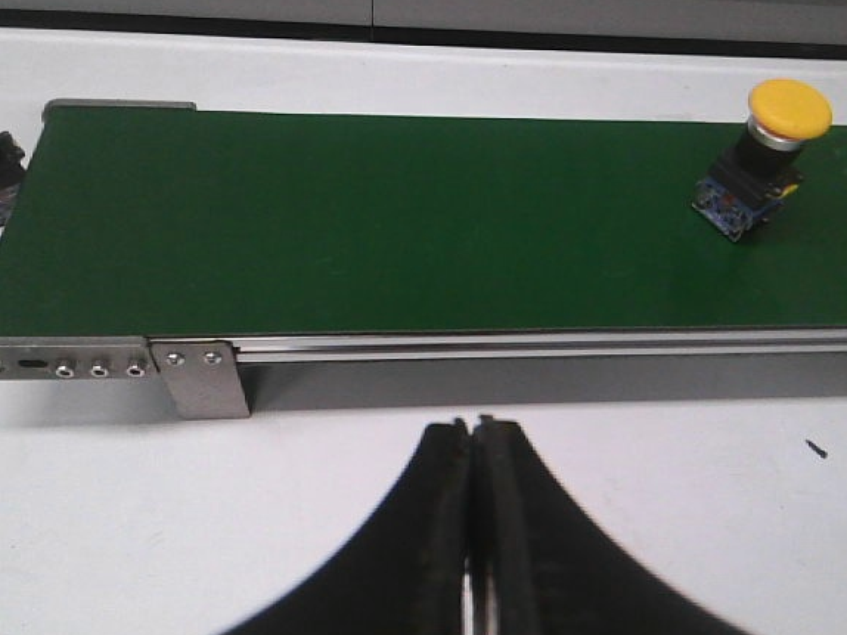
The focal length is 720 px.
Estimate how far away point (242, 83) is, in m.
0.52
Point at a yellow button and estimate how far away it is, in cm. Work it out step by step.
Pixel: (788, 108)
Edge pixels: (751, 110), (831, 110)
Span in the image = 831 - 751 = 80 px
Physical span ≈ 3.4 cm
Depth = focal length × physical span / span in the image = 720 × 3.4 / 80 = 30.6 cm
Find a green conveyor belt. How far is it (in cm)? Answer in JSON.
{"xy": [163, 222], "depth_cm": 34.9}
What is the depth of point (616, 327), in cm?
34.0
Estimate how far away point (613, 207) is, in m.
0.39
